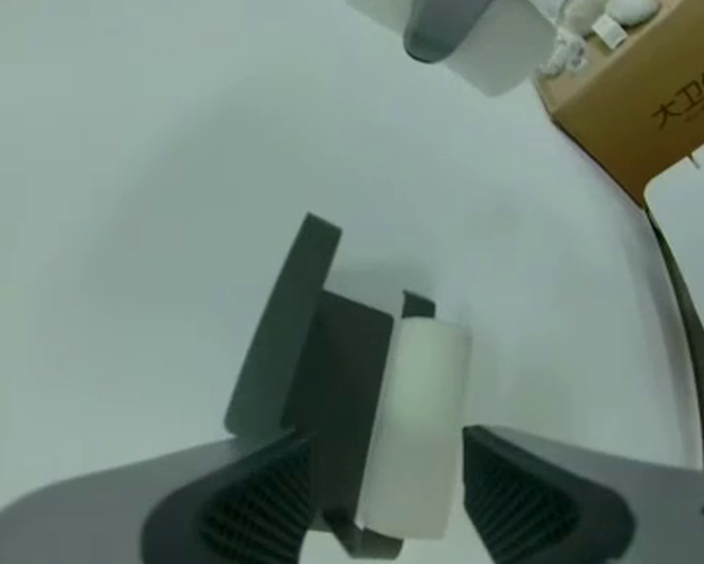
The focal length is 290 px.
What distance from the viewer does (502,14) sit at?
0.349ft

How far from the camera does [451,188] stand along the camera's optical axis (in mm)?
341

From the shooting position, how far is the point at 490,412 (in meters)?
0.24

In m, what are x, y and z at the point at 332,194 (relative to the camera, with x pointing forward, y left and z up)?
(0.279, 0.020, 0.084)

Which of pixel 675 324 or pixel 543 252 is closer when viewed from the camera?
pixel 543 252

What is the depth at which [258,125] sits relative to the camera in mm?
282

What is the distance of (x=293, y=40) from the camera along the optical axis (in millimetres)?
373

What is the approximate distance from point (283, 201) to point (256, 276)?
0.245ft

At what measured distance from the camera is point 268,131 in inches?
11.17

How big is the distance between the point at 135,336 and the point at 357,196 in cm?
22.3

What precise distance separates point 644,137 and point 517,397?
0.88 meters

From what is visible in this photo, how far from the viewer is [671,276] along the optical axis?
559mm

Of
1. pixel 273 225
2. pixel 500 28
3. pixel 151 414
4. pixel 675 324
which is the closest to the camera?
pixel 500 28

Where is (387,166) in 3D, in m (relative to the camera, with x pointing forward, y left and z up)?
(0.318, -0.037, 0.131)

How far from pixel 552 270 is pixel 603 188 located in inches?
18.94

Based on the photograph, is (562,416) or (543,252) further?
(543,252)

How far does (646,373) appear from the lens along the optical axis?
1.157ft
